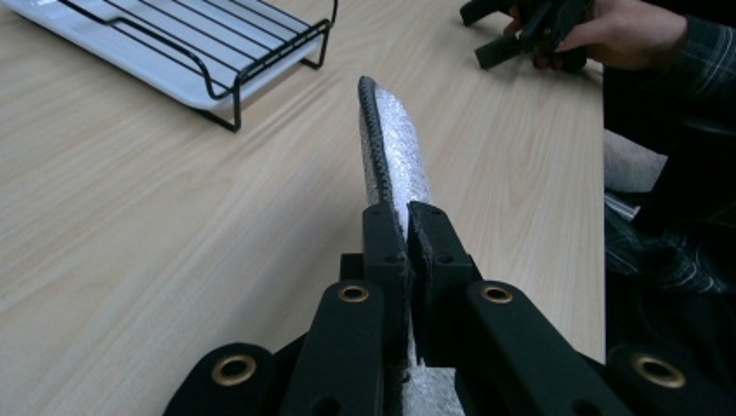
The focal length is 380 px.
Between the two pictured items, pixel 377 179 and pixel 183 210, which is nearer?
pixel 377 179

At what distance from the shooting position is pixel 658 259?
0.319 metres

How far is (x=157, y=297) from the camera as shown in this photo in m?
0.171

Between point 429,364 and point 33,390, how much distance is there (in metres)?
0.153

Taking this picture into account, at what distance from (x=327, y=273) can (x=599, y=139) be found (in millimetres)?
314

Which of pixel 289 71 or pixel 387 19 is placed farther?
pixel 387 19

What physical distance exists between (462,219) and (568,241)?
0.081 m

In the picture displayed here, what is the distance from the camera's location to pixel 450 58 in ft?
1.294

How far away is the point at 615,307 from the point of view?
0.298 m

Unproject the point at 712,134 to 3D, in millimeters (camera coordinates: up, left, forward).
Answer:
(76, -354, 384)

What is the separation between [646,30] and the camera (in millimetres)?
367

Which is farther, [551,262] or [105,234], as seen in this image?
[551,262]

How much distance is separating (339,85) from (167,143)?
0.142m

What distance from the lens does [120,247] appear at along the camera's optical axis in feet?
0.595

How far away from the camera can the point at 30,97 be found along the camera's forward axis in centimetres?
22.4

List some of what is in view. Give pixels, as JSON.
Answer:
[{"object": "wire rack", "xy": [200, 44]}]

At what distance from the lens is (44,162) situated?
0.199 metres

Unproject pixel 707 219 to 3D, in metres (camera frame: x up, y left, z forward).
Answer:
(-0.009, -0.278, 0.306)
